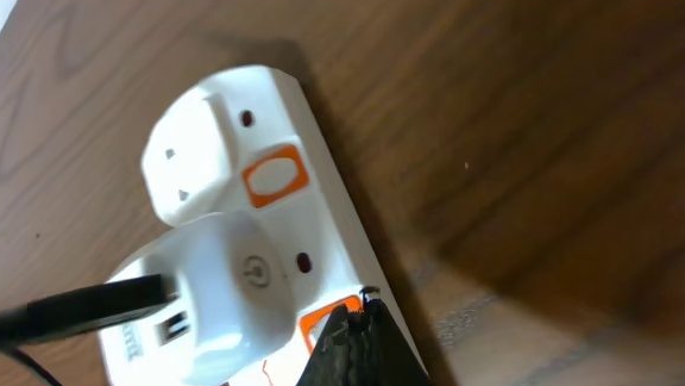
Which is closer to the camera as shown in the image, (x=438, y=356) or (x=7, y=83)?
(x=438, y=356)

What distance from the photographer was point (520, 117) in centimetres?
11.1

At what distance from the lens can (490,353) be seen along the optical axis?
0.12m

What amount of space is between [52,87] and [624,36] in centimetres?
32.5

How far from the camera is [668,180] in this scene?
93mm

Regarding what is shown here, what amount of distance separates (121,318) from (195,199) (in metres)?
0.06

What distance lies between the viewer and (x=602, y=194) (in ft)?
0.33

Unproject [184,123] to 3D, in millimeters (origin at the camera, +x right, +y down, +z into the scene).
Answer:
(-59, -26, 146)

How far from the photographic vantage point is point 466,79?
4.69 inches

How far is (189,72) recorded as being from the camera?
19.0cm

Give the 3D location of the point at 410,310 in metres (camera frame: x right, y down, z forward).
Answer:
(0.023, 0.039, 0.128)

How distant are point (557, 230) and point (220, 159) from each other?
4.29 inches

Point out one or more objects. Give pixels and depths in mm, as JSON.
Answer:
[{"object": "orange switch", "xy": [309, 325], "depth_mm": 120}]

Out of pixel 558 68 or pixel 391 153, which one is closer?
pixel 558 68

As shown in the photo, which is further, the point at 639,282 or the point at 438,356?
the point at 438,356

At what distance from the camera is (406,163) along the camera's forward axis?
13.0cm

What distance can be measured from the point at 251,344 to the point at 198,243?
0.03 meters

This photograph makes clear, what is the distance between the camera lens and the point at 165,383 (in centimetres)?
10.6
